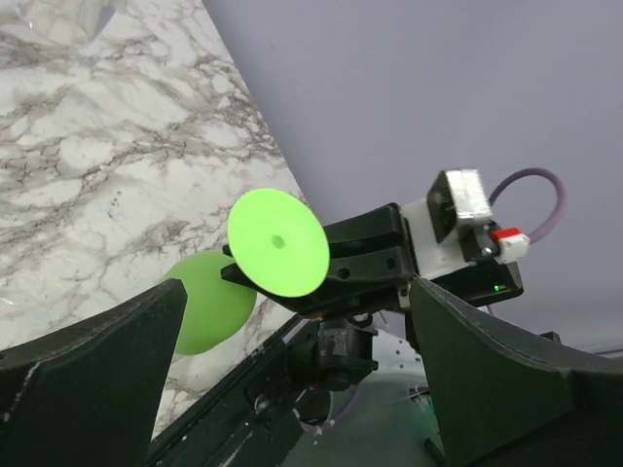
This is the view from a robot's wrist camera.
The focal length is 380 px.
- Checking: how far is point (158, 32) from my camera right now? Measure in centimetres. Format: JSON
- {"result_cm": 63.6}
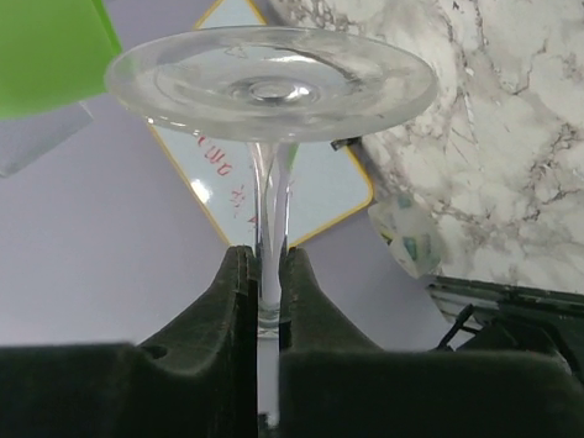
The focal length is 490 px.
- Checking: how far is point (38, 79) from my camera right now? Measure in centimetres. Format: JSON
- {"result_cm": 19.8}
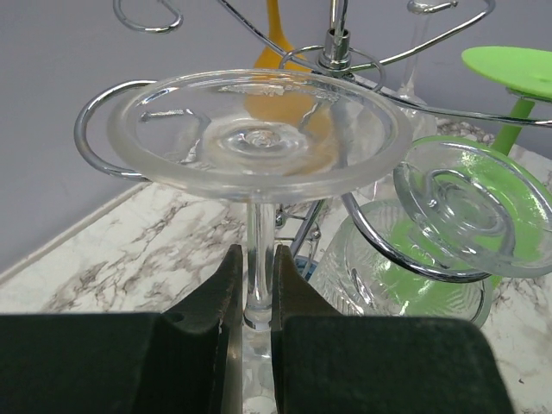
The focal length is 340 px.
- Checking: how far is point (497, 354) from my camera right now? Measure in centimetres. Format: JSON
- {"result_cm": 40.6}
